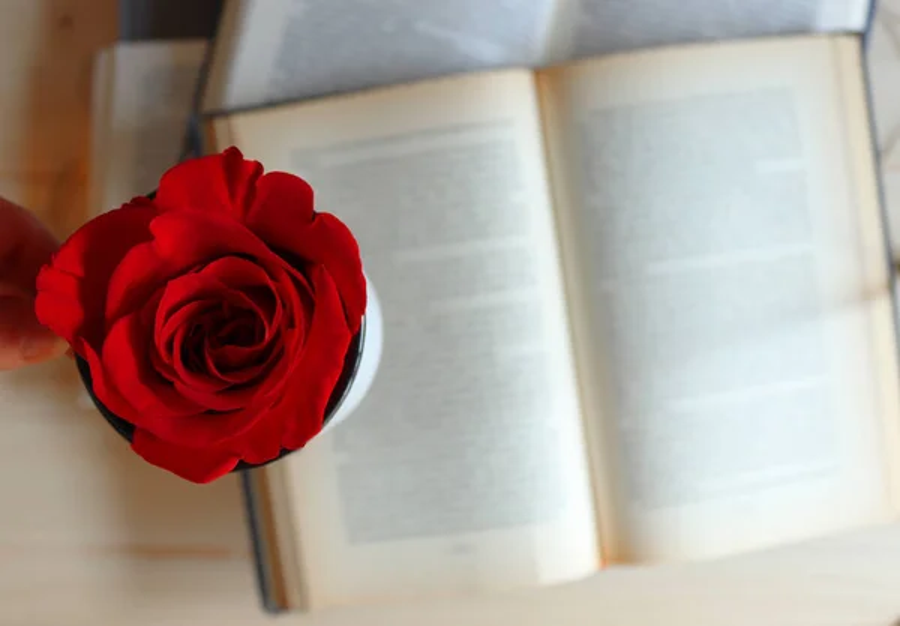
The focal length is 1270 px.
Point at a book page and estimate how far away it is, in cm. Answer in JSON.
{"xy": [444, 352], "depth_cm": 46.4}
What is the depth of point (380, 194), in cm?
45.9
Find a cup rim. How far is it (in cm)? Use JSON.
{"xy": [240, 467], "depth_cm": 36.5}
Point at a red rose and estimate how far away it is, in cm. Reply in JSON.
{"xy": [210, 314], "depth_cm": 32.0}
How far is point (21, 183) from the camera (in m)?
0.502
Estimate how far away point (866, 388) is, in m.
0.481
